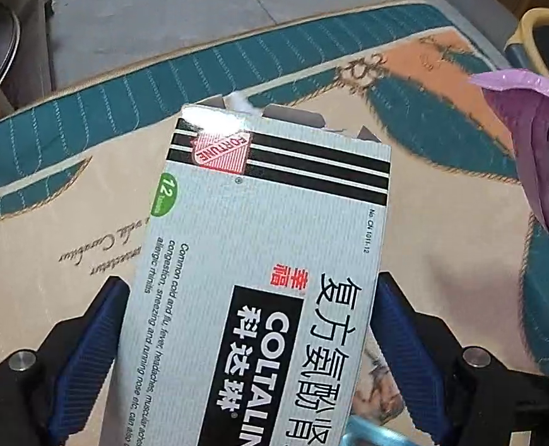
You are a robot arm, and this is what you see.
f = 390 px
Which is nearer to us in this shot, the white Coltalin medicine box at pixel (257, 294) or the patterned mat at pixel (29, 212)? The white Coltalin medicine box
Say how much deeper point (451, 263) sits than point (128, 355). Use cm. 12.1 cm
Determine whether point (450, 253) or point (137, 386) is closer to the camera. Point (137, 386)
